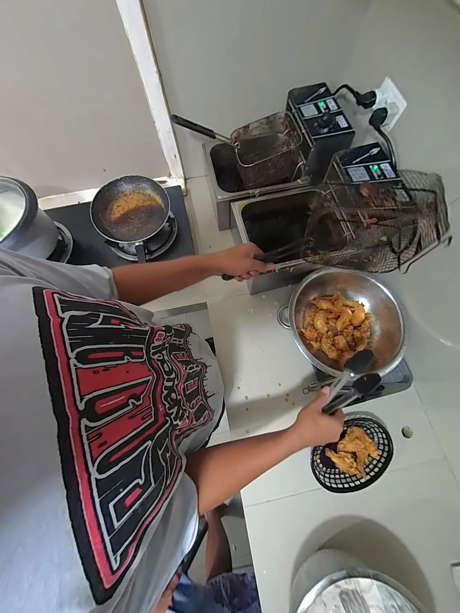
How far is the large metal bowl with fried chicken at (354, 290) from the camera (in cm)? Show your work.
Opposite edges: (288, 324), (404, 324)
Actual size: about 36.3 cm
Size in the image = 404 - 288 = 116 px
Focal length: about 200 px
Distance = focal length * actual size / size in the image = 200 * 36.3 / 116 = 62.6 cm
